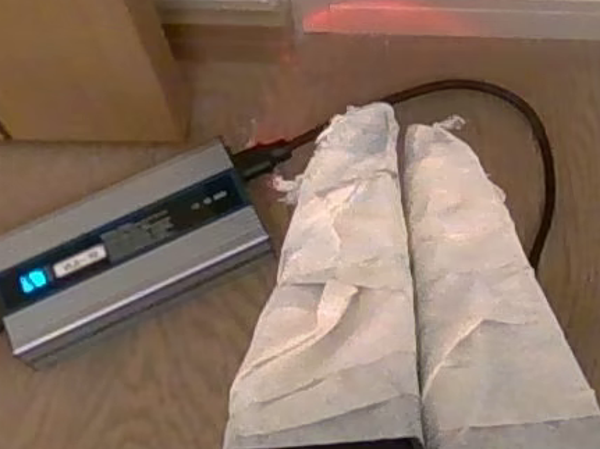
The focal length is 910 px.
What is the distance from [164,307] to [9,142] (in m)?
0.23

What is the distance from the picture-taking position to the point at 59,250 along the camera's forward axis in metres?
0.76

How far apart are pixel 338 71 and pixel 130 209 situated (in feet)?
0.80

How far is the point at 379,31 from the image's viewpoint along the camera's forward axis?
2.846 ft

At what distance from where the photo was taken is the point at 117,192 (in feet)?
2.53

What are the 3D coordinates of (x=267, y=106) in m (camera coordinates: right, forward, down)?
(-0.032, 0.853, -0.113)

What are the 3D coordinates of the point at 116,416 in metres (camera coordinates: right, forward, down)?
(-0.153, 0.758, 0.157)

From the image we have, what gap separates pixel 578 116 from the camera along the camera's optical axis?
32.48 inches

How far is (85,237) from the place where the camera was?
75.9 centimetres

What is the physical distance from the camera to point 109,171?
2.749 feet

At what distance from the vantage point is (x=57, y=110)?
30.49 inches

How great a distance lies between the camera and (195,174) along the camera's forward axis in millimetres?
773

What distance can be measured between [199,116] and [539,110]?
0.32 metres

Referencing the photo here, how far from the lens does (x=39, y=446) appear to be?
75.4 centimetres

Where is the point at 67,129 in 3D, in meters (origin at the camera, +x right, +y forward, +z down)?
(-0.210, 0.809, -0.086)
